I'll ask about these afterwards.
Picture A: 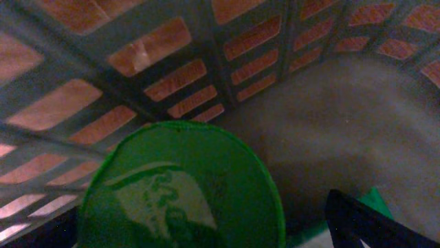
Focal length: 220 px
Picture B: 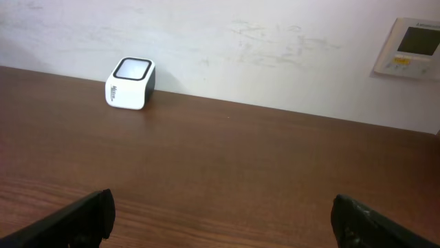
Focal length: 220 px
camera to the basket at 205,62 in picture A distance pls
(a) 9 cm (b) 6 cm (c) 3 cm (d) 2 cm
a
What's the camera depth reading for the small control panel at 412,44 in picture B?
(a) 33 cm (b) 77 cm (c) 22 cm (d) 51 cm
d
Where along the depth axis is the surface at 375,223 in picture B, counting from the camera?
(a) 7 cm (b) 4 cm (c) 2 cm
a
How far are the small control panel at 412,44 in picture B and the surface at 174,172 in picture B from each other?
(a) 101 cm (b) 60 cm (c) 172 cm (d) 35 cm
b
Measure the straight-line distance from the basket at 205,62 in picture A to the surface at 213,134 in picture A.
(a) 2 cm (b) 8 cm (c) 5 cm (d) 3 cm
d
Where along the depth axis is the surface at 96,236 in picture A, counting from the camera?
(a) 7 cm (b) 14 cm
a
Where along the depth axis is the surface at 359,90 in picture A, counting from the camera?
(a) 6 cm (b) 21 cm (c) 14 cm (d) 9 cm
c
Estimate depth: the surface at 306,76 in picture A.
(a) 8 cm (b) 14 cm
b
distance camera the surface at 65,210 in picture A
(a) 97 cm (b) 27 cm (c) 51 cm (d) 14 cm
d
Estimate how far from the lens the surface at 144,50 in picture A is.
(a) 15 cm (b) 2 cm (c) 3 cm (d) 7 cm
d
